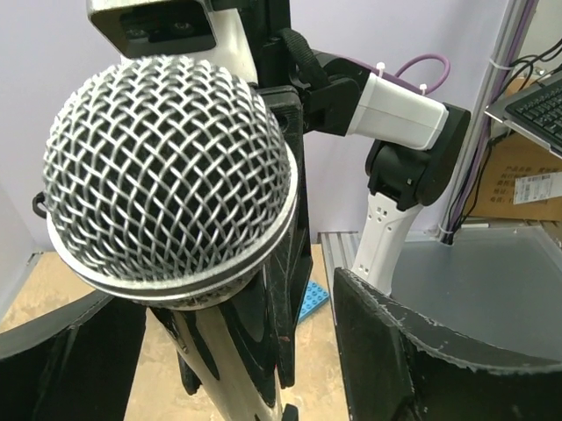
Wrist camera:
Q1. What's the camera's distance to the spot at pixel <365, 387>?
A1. about 0.105 m

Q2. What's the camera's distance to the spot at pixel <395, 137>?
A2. about 0.404 m

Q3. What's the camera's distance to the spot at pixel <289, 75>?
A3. about 0.268 m

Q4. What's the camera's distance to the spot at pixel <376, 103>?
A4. about 0.351 m

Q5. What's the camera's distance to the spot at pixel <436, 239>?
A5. about 0.930 m

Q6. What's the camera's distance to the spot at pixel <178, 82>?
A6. about 0.076 m

